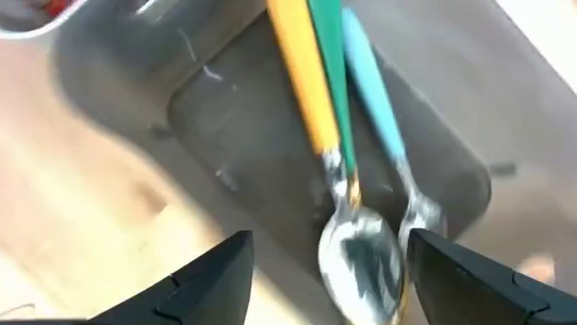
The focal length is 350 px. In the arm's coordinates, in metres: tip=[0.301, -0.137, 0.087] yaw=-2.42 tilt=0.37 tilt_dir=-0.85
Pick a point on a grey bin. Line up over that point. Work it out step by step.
Grey bin: at (499, 128)
Going straight down, the gripper lands at: (326, 226)
Gap right in the picture ≈ 0.105 m
Gap up in the picture ≈ 0.057 m
Picture right, in the arm's axes = (cos(yaw), sin(yaw)) = (cos(-2.42), sin(-2.42)) = (-0.751, -0.661)
Picture up, in the arm's axes = (-sin(yaw), cos(yaw)) = (0.661, -0.751)
Move = gap right × picture right + gap up × picture up = 0.105 × (-0.751, -0.661) + 0.057 × (0.661, -0.751) = (-0.041, -0.112) m
New position = tip + move = (0.301, -0.137) + (-0.041, -0.112) = (0.260, -0.249) m
Distance to move = √((-0.041)² + (-0.112)²) = 0.119 m
Lined up to begin with (within 0.02 m)? 0.119 ≥ 0.02, so no
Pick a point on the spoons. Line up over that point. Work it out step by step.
Spoons: at (356, 250)
Going straight down, the gripper lands at: (326, 226)
Gap right in the picture ≈ 0.015 m
Gap up in the picture ≈ -0.012 m
Picture right, in the arm's axes = (cos(yaw), sin(yaw)) = (cos(-2.42), sin(-2.42)) = (-0.751, -0.661)
Picture up, in the arm's axes = (-sin(yaw), cos(yaw)) = (0.661, -0.751)
Move = gap right × picture right + gap up × picture up = 0.015 × (-0.751, -0.661) + (-0.012) × (0.661, -0.751) = (-0.019, -0.001) m
New position = tip + move = (0.301, -0.137) + (-0.019, -0.001) = (0.282, -0.138) m
Distance to move = √((-0.019)² + (-0.001)²) = 0.019 m
Lined up to begin with (within 0.02 m)? 0.019 < 0.02, so yes
